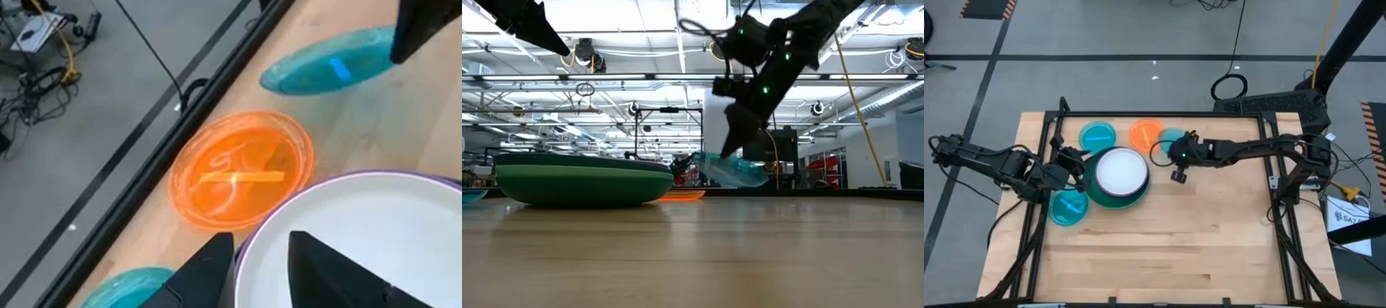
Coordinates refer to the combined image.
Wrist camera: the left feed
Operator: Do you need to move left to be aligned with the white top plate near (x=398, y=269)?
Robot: nope
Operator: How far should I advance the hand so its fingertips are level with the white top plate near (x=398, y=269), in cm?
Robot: 16.1
